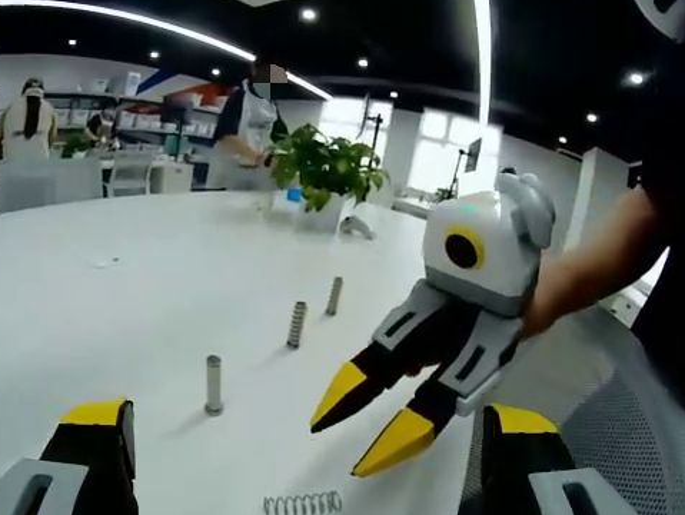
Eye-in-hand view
What's the distance from my viewpoint to the spring at 303,502 (m)?
0.15
When you look at this picture and think about how far things are from the camera, which would you say is nearer, the surface at 529,211 or the surface at 338,27?
surface at 529,211
How much distance separates the camera from the surface at 432,160 (m)?
4.96
